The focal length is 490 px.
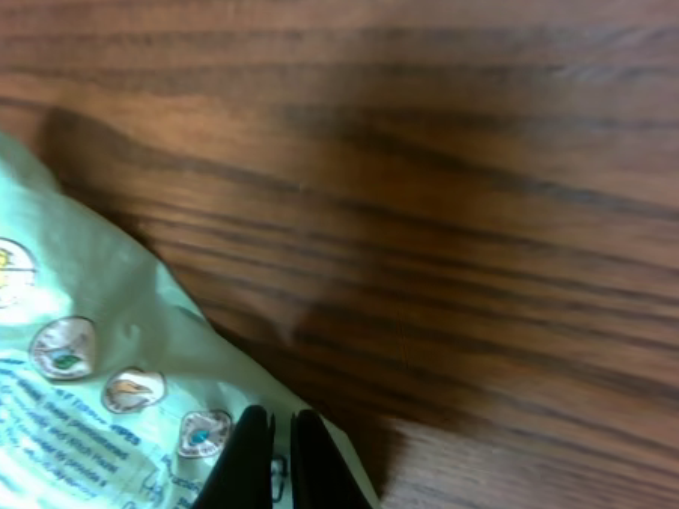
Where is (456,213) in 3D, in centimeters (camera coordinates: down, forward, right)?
(-0.8, 9.2, 2.1)

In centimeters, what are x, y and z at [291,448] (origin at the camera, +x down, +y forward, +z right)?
(3.4, 8.5, -0.9)

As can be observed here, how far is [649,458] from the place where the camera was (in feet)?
0.309

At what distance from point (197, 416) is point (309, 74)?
69 mm

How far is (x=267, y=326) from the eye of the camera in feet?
0.343

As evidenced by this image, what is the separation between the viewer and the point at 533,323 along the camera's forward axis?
0.093 metres

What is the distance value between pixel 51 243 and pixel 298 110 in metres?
0.053

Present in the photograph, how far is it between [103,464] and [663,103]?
0.119 meters

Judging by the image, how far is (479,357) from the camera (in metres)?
0.097

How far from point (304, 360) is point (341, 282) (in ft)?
0.064

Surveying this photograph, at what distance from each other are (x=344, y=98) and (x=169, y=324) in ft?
0.192

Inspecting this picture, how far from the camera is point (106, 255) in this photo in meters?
0.096

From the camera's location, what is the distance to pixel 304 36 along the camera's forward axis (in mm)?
91

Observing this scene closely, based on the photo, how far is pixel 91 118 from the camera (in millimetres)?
103

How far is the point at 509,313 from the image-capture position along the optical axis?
9.4 centimetres

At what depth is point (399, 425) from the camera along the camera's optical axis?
10.3 centimetres

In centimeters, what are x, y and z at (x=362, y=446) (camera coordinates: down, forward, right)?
(4.1, 10.6, 0.5)

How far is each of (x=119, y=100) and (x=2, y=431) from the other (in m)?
0.072
